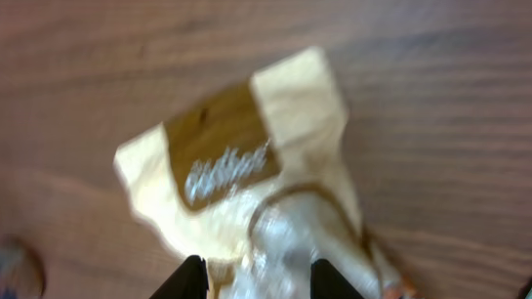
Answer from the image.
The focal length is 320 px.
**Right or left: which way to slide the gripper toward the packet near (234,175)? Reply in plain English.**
Left, as far as I can tell.

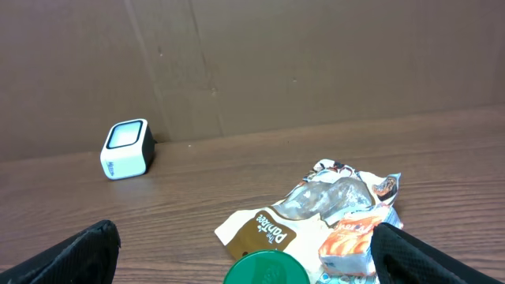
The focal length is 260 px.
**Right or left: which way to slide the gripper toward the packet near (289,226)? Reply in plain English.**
Right, as far as I can tell.

